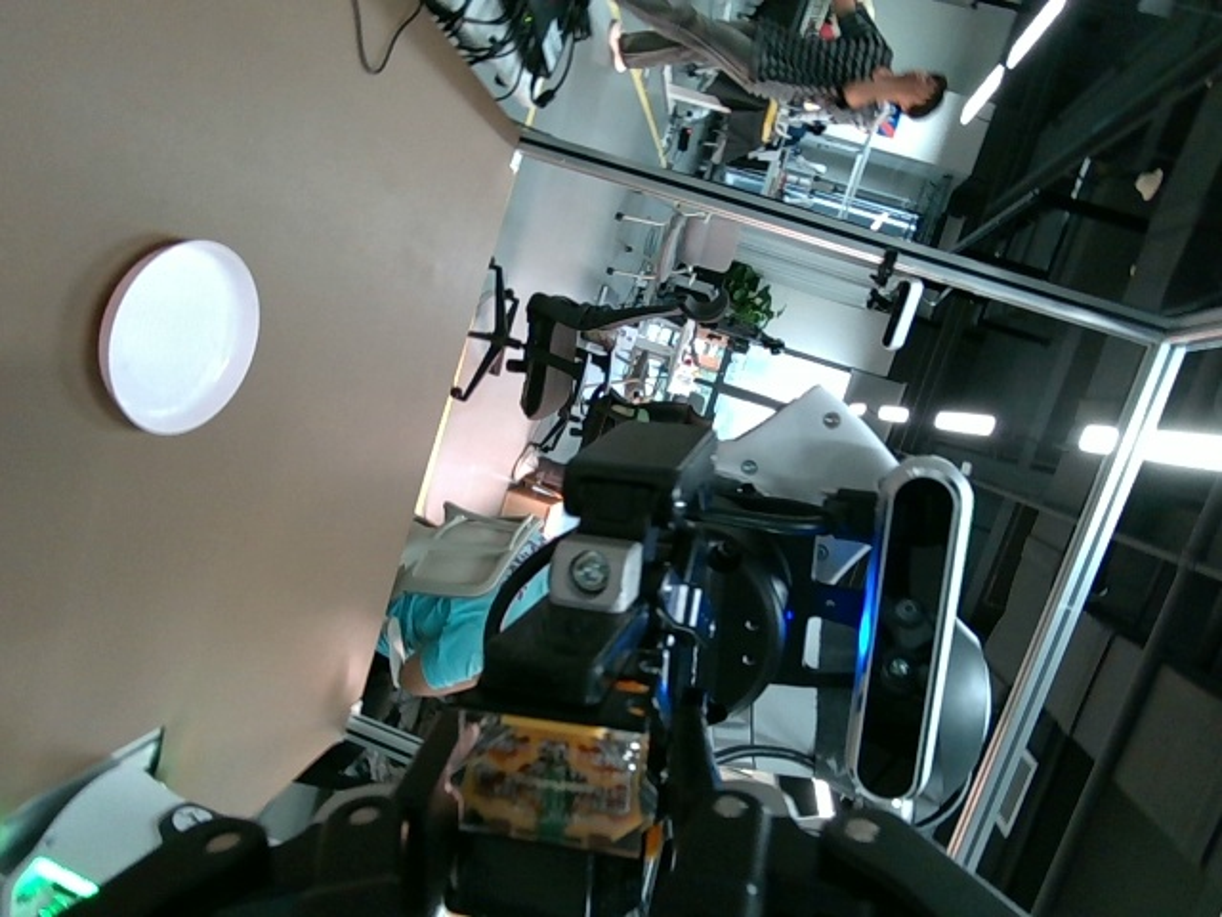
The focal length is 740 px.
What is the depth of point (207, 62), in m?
0.639
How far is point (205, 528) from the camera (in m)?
0.847
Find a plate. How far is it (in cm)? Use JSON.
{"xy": [180, 323], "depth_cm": 69.8}
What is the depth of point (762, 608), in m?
0.256
